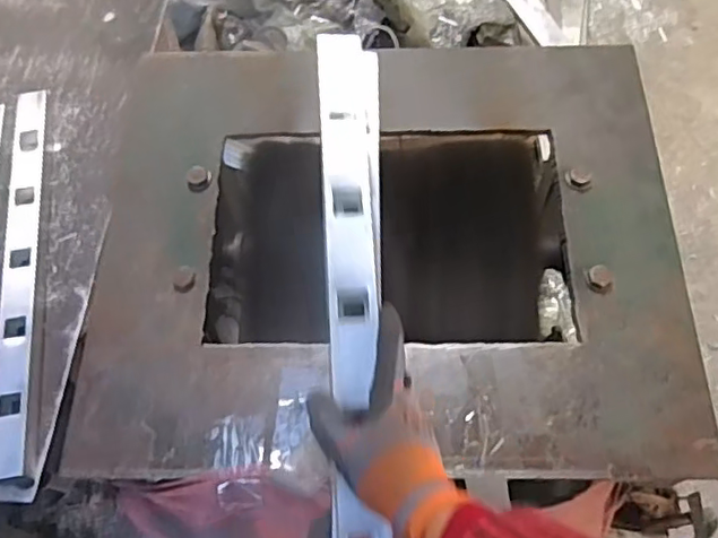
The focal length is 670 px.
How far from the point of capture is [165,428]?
24.53 inches

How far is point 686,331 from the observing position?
0.633 metres

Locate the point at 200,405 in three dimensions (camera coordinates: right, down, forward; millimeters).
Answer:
(-148, 127, 633)

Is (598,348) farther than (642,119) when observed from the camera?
No

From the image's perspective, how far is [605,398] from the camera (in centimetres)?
61.7

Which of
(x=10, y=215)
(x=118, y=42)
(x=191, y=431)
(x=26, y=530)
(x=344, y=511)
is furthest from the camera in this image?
(x=26, y=530)

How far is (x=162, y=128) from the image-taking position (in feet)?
2.419

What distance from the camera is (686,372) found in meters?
0.615

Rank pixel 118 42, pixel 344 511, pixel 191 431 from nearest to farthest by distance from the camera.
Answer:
pixel 344 511, pixel 191 431, pixel 118 42

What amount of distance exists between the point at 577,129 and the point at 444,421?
35.7 centimetres

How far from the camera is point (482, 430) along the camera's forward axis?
0.608 m

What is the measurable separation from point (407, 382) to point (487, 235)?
181 millimetres

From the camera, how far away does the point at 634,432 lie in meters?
0.598

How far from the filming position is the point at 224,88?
772 mm

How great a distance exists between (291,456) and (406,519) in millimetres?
170

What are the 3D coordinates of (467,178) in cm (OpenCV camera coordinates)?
(10.6, -8.9, 65.7)

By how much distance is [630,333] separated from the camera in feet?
2.105

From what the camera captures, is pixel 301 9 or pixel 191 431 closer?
pixel 191 431

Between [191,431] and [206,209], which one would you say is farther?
[206,209]

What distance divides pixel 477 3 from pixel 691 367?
1031 mm

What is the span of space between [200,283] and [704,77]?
4.743ft

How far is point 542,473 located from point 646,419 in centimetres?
10.7

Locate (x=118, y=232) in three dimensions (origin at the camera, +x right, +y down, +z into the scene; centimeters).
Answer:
(-24.7, -3.8, 69.7)
